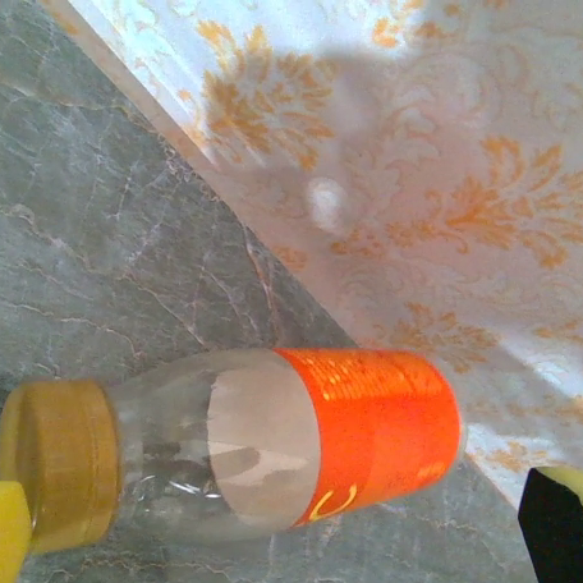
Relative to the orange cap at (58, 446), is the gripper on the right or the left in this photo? Right.
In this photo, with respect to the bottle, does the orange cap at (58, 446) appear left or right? Left.
